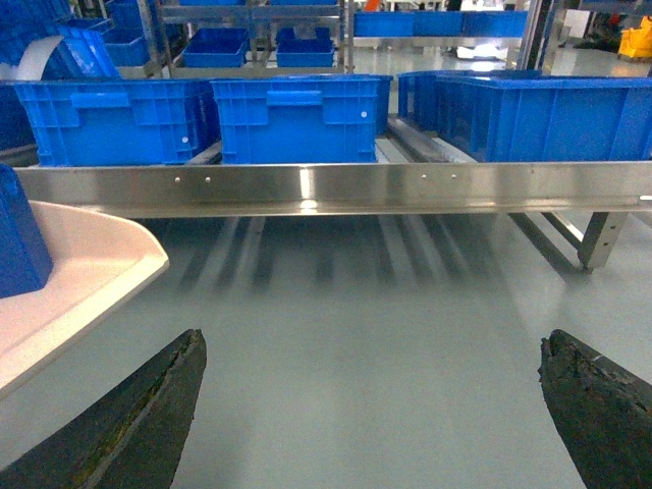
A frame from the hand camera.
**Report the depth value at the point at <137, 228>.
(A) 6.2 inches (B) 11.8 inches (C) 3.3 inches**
B

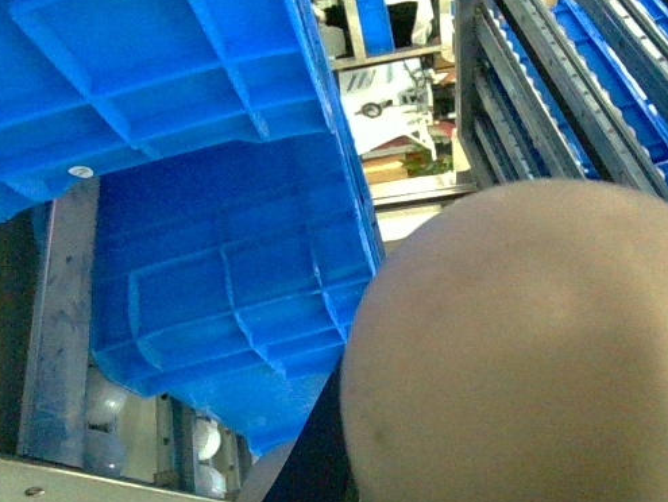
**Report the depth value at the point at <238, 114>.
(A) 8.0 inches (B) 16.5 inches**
A

